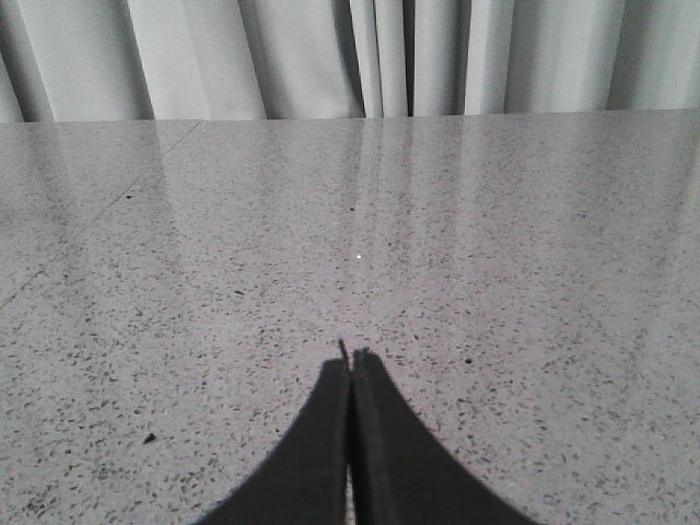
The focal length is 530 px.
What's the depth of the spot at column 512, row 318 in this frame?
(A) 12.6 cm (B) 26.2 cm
B

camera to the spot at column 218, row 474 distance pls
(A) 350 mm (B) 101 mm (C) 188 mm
C

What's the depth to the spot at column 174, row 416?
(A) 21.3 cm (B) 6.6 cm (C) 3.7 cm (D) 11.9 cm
A

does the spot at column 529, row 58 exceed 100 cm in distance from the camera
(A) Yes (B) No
B

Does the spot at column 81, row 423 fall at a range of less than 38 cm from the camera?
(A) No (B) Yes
B

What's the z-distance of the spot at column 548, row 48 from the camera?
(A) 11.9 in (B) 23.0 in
B

